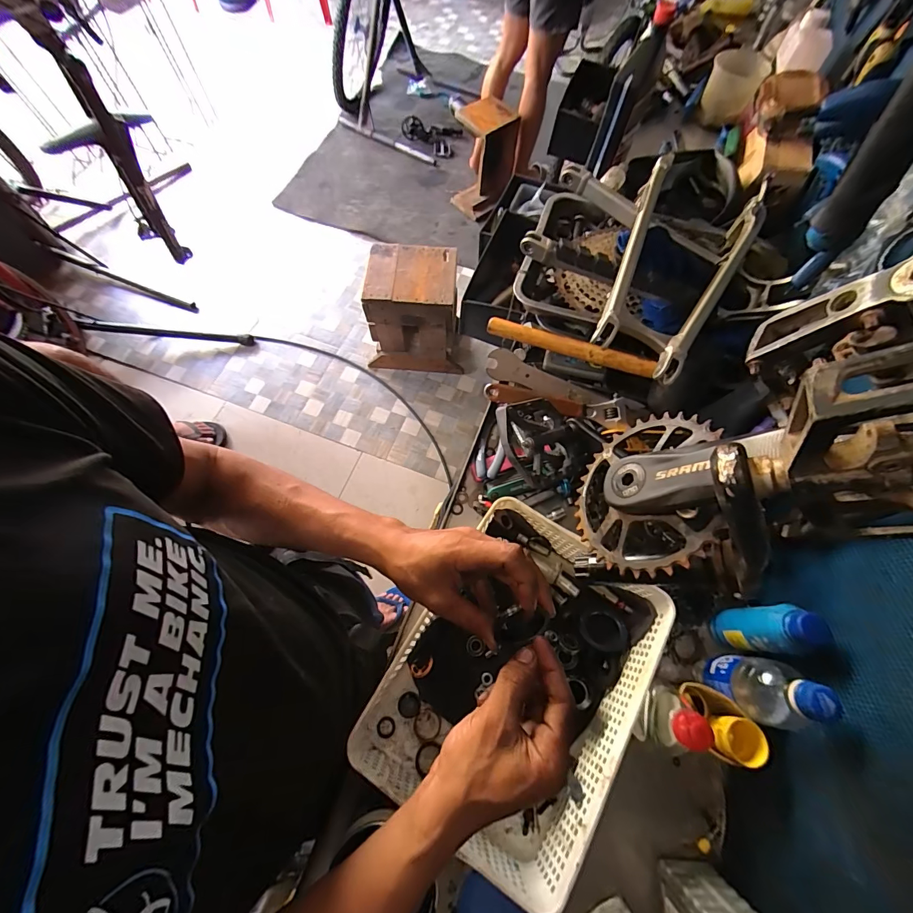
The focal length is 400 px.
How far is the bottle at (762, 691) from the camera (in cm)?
42.1
